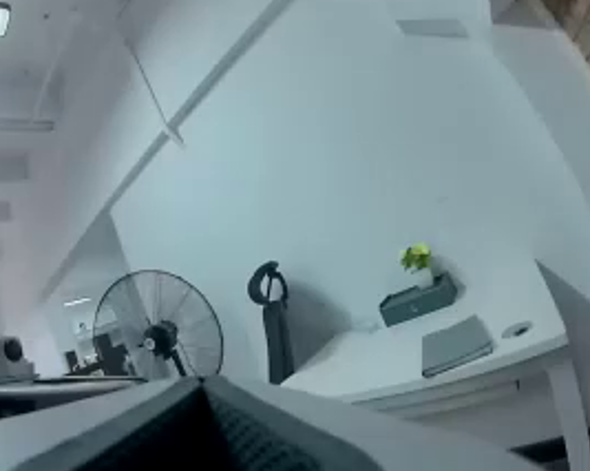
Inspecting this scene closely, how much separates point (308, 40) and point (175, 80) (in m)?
0.782

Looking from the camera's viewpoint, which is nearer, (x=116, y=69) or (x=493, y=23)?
(x=493, y=23)

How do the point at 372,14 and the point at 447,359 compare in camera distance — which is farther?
the point at 372,14

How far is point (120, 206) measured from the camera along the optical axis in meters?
2.003

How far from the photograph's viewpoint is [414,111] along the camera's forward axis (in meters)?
1.136

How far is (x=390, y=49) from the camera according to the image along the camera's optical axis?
113.2 cm

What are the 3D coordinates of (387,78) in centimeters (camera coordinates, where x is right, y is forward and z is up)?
(35.7, 115.5, 55.8)

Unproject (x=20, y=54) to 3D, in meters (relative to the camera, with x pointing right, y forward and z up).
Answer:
(-2.022, 1.743, 1.369)

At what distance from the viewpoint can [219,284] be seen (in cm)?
165.9

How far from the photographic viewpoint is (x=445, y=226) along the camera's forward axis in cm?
115.3

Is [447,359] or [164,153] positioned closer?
[447,359]

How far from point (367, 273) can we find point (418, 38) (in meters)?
0.874

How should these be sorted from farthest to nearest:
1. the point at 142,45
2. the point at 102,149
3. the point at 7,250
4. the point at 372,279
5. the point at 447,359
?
the point at 7,250 > the point at 102,149 > the point at 142,45 > the point at 372,279 > the point at 447,359

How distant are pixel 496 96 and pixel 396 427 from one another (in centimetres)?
122.6

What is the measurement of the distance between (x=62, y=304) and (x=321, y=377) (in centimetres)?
281.1

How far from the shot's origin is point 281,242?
1468 mm

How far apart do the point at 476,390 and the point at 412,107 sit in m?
0.902

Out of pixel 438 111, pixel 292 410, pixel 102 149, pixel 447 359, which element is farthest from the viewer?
pixel 102 149

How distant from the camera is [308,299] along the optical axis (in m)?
1.441

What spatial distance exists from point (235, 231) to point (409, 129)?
88.4 centimetres

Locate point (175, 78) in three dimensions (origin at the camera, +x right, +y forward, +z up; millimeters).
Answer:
(-621, 1598, 853)

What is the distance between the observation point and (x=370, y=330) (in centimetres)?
123.1

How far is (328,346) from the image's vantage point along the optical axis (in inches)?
50.55
